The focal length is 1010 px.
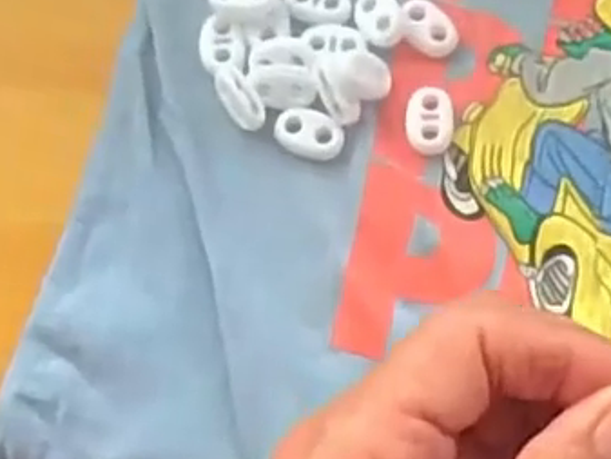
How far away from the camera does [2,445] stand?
1.005 feet

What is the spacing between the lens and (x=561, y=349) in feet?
0.668

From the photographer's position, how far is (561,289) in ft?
1.004

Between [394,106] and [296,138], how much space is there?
3.4 centimetres

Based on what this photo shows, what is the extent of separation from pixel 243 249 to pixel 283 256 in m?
0.013

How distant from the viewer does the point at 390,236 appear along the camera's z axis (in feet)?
1.030

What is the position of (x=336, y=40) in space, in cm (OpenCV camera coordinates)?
(1.0, -6.2, 33.3)

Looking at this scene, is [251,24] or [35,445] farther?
[251,24]

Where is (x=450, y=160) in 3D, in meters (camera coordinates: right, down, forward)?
(0.047, -0.022, 0.322)

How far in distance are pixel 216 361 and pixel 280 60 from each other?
9.8 cm

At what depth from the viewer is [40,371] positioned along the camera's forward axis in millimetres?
310

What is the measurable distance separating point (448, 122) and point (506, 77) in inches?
1.05

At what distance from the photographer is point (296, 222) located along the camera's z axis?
0.319 m

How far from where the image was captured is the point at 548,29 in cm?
33.3

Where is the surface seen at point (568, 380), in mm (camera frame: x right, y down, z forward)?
(54, 31, 205)

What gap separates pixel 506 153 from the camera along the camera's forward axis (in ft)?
1.050

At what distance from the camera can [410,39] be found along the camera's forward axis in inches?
12.99

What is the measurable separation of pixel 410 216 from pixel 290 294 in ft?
0.146

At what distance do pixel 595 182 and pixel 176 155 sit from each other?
134 mm
